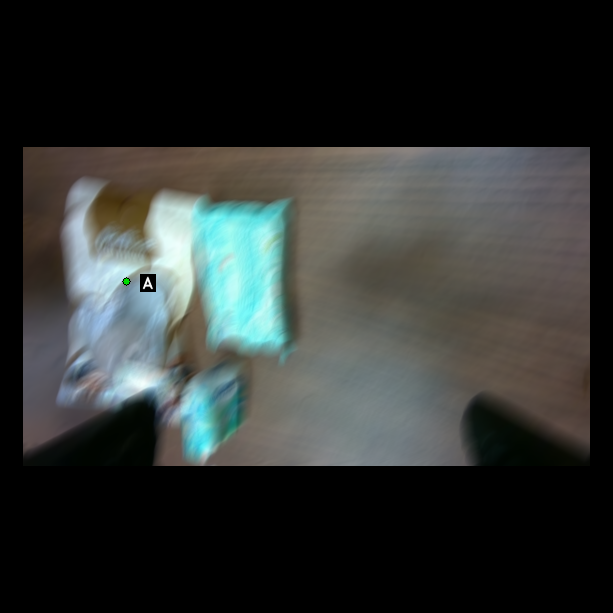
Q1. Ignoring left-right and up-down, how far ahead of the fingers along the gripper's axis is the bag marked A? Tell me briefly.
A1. Around 200mm to go.

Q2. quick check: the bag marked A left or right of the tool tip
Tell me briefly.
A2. Left, judging by the image.

